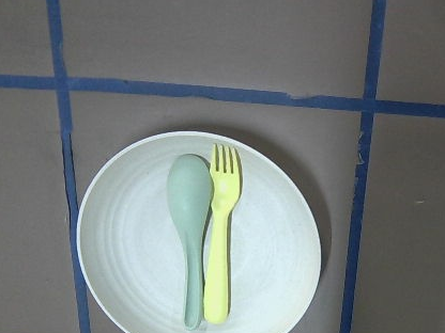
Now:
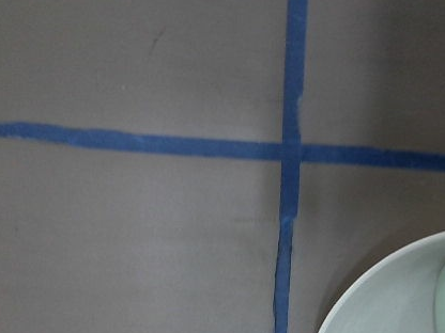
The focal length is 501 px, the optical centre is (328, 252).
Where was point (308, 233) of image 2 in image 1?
[81, 141]
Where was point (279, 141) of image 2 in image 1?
[52, 75]
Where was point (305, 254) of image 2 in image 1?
[81, 157]
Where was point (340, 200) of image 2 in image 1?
[99, 117]
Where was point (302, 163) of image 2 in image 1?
[70, 91]
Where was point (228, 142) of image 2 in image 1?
[17, 77]
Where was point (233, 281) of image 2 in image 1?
[35, 176]
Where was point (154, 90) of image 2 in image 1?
out of view
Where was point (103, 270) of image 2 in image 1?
out of view
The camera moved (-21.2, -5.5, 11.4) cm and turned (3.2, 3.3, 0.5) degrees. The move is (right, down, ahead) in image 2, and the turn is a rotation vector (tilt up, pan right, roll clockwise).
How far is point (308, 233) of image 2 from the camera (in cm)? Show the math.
In image 1: (81, 141)
Lens distortion: small
Corrected for the turn = (81, 141) rotated by (-3.2, -3.3, -0.5) degrees = (46, 169)
Parallax in x = 46 - 308 = -262 px
Pixels from centre = 46 - 328 = -282 px
Depth = (focal length · move right - pixels from centre · move ahead) / parallax = (501 · (-21.2) - (-282) · 11.4) / (-262) = (-10621.2 - (-3214.8)) / (-262) = -7406.4 / (-262) = 28.3 cm
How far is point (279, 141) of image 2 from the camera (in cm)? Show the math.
In image 1: (52, 75)
Lens distortion: small
Corrected for the turn = (52, 75) rotated by (-3.2, -3.3, -0.5) degrees = (17, 103)
Parallax in x = 17 - 279 = -262 px
Pixels from centre = 17 - 328 = -311 px
Depth = (focal length · move right - pixels from centre · move ahead) / parallax = (501 · (-21.2) - (-311) · 11.4) / (-262) = (-10621.2 - (-3545.4)) / (-262) = -7075.8 / (-262) = 27.0 cm
